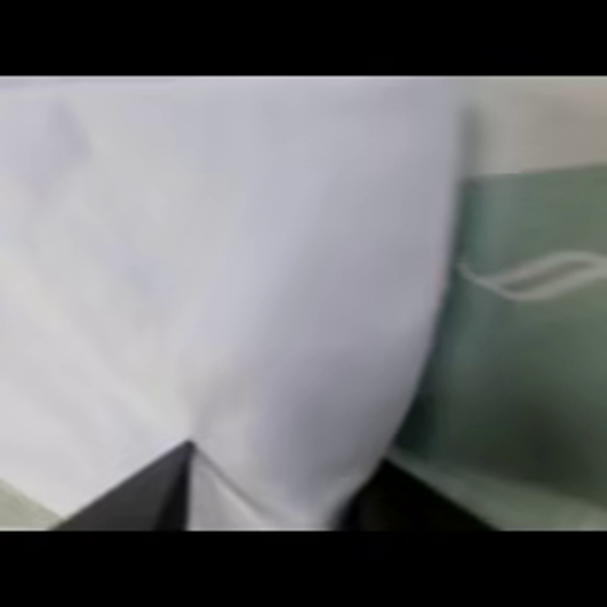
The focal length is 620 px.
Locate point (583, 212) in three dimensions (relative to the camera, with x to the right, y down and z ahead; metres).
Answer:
(0.057, -0.022, 0.112)

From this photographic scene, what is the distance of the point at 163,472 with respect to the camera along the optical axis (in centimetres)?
16.6

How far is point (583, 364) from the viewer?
12.3 cm

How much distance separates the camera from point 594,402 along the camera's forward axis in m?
0.124

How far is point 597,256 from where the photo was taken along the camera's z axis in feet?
0.371

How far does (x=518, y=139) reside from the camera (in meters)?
0.114

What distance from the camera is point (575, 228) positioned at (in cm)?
11.4

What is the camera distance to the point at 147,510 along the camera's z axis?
0.143m

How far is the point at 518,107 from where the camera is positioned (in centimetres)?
11.2

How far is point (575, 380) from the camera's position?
0.410ft
